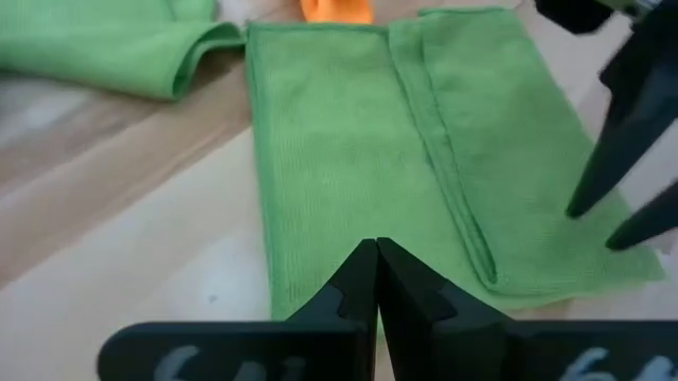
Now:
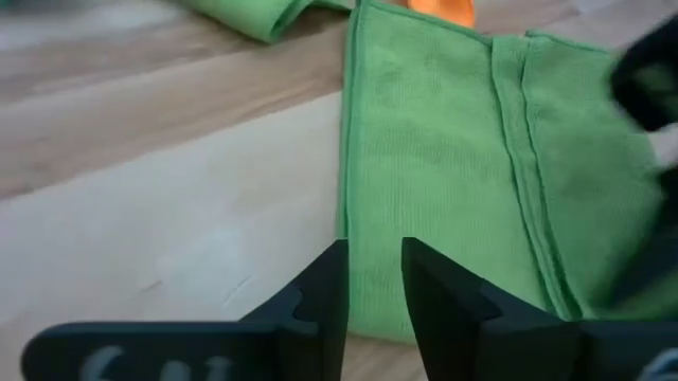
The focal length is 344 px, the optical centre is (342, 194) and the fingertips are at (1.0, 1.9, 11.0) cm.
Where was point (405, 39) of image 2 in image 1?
[302, 53]
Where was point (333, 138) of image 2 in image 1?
[251, 171]
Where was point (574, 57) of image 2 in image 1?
[471, 23]
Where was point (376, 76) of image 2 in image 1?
[280, 99]
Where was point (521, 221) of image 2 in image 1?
[442, 196]
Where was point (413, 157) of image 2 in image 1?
[327, 165]
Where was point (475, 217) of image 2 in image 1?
[395, 205]
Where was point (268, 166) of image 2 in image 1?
[196, 215]
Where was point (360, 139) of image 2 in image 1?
[274, 163]
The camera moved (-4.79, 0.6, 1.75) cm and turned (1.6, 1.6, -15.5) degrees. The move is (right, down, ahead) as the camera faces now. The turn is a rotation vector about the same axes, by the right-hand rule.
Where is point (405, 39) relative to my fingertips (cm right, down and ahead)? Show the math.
Same point in image 1: (302, 53)
Lens distortion: small
Corrected for the turn = (302, 53) rotated by (-1.6, -1.6, 15.5) degrees = (330, 57)
Disparity in x = 330 - 405 = -75 px
Pixels from centre = 330 - 342 = -12 px
Depth = (focal length × move right - pixels from centre × move ahead) / disparity = (344 × (-4.79) - (-12) × 1.75) / (-75) = (-1647.76 - (-21)) / (-75) = -1626.76 / (-75) = 21.7 cm
Right of the camera = (x - centre x) × depth / focal length = (405 - 342) × 21.7 / 344 = 4.0 cm
Down from the camera = (y - centre y) × depth / focal length = (39 - 194) × 21.7 / 344 = -9.8 cm
From the fingertips = (right, down, depth) - fingertips = (4.0, -9.8, 21.7) - (1.0, 1.9, 11.0) = (3.0, -11.7, 10.7) cm
Between the fingers? no
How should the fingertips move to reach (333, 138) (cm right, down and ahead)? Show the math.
Same point in image 1: (251, 171)
Lens distortion: small
Corrected for the turn = (251, 171) rotated by (-1.6, -1.6, 15.5) degrees = (249, 156)
Disparity in x = 249 - 333 = -84 px
Pixels from centre = 249 - 342 = -93 px
Depth = (focal length × move right - pixels from centre × move ahead) / disparity = (344 × (-4.79) - (-93) × 1.75) / (-84) = (-1647.76 - (-162.75)) / (-84) = -1485.01 / (-84) = 17.7 cm
Right of the camera = (x - centre x) × depth / focal length = (333 - 342) × 17.7 / 344 = -0.5 cm
Down from the camera = (y - centre y) × depth / focal length = (138 - 194) × 17.7 / 344 = -2.9 cm
From the fingertips = (right, down, depth) - fingertips = (-0.5, -2.9, 17.7) - (1.0, 1.9, 11.0) = (-1.5, -4.8, 6.7) cm
Between the fingers? no
